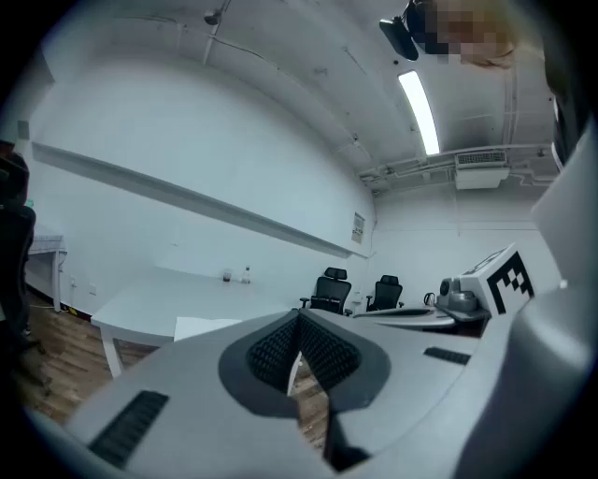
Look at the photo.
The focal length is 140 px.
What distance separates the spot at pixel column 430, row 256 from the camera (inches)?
approximately 83.9 in
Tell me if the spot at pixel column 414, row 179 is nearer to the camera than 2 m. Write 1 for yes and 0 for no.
0
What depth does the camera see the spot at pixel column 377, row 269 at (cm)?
approximately 280.6 cm
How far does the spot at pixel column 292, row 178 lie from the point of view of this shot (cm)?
approximately 171.0 cm
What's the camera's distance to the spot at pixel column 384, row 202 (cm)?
approximately 313.0 cm
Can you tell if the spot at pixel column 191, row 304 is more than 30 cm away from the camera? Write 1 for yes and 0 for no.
1
